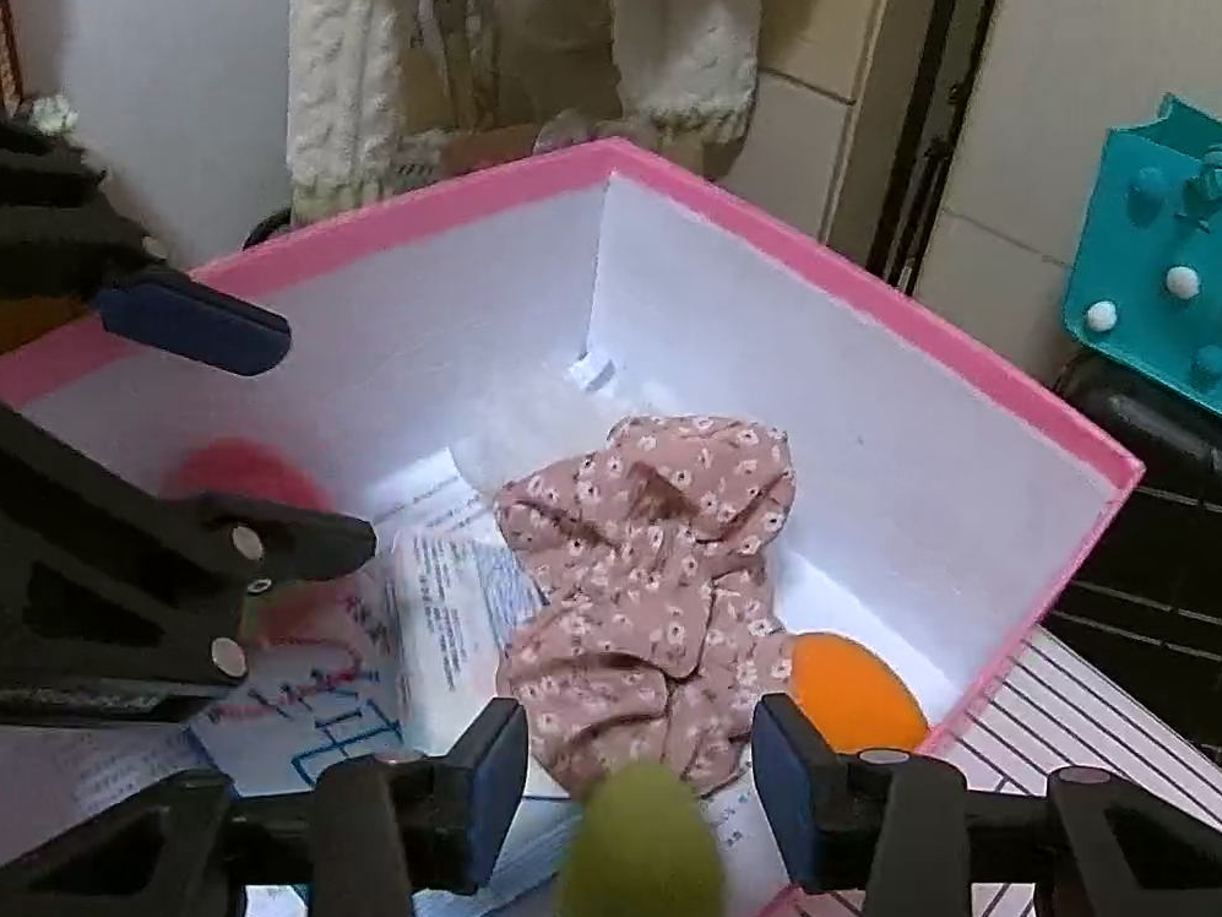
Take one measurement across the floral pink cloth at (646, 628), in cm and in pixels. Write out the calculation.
Real size ~ 8.9 cm
Opposite edges: (643, 416), (649, 761)
Size in the image = sqrt((649 - 643)**2 + (761 - 416)**2) = 345 px
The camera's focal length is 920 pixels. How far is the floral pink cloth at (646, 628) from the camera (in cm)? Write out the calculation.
Depth = focal length * real size / size in the image = 920 * 8.9 / 345 = 23.7 cm
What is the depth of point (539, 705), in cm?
21.4
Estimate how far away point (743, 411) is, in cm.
30.5
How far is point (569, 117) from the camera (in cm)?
103.1
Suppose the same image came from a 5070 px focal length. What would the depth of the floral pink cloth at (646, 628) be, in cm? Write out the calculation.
Depth = focal length * real size / size in the image = 5070 * 8.9 / 345 = 130.8 cm
